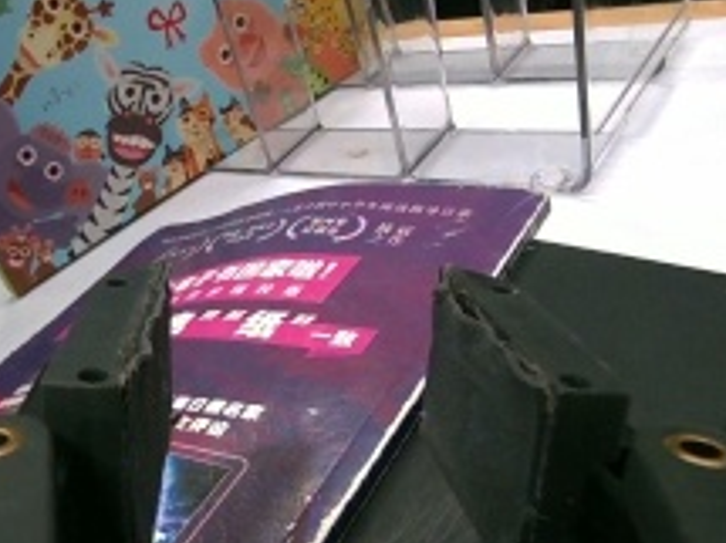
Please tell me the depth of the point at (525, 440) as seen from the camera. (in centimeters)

Approximately 8.0 centimeters.

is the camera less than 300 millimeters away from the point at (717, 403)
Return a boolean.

True

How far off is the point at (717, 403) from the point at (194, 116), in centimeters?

~30.5 centimeters

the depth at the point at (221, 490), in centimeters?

I'd estimate 15.7 centimeters.

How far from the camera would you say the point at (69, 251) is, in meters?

Close to 0.353 meters.

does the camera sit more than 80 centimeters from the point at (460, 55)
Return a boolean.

False

